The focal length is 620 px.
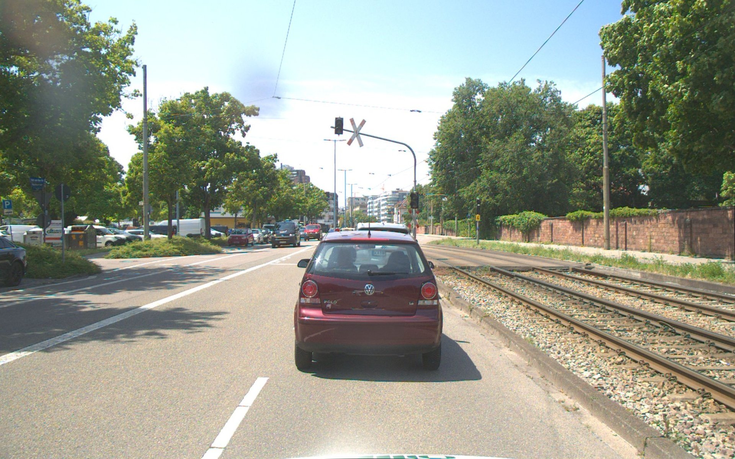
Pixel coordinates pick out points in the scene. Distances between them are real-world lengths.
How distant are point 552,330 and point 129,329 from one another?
20.9 feet

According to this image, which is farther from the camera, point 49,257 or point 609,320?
point 49,257

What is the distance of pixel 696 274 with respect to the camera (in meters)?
16.8

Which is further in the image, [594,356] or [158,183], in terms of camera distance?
[158,183]

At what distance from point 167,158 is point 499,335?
32.6 meters

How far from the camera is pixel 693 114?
78.7 ft

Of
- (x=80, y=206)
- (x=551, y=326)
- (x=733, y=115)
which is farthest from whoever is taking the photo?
(x=80, y=206)

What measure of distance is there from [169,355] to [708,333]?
729 cm

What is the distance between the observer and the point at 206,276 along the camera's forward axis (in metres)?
19.3

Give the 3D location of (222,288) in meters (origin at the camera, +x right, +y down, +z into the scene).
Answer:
(-3.68, 1.47, 15.07)

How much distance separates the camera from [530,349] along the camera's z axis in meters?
7.50

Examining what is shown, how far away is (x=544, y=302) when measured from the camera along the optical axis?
1329 centimetres

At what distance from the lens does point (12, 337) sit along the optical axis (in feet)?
28.0

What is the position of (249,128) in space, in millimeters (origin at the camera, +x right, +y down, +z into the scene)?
(-10196, -7625, 50951)

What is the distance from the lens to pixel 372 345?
613 centimetres

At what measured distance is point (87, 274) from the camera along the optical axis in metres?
21.7

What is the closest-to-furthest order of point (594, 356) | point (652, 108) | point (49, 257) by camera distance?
point (594, 356) → point (49, 257) → point (652, 108)

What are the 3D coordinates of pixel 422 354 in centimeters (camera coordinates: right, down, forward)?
(50, 125, 630)

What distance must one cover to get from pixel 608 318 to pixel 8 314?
422 inches

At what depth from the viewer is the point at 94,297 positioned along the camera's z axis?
1357 cm

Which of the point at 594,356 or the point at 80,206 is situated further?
the point at 80,206

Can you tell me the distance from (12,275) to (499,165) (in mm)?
57695

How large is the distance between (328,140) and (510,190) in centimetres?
1993
